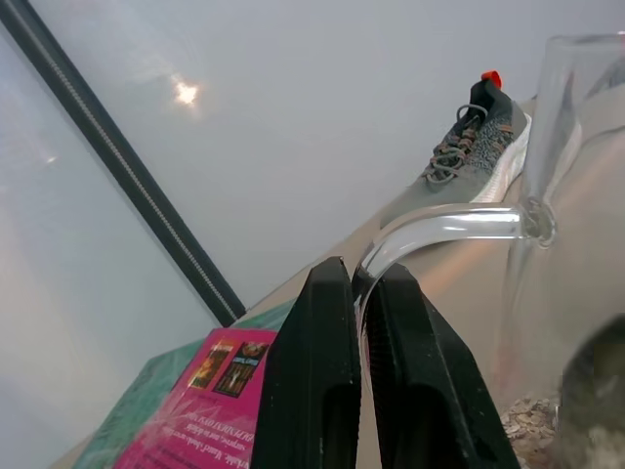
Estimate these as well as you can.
Camera-to-spot at x=363, y=297 range, in centimeters?
It's about 8.2 cm away.
whats closer to the camera the spot at x=123, y=399 or the spot at x=239, y=238
The spot at x=123, y=399, by the look of it.
Give me the range from the camera to the spot at x=173, y=44. (in centimeters)
Maybe 68.2 cm.
How far into the scene is the spot at x=219, y=220, counting from the camera, in centimeters?
The spot at x=219, y=220 sits about 73.9 cm away.
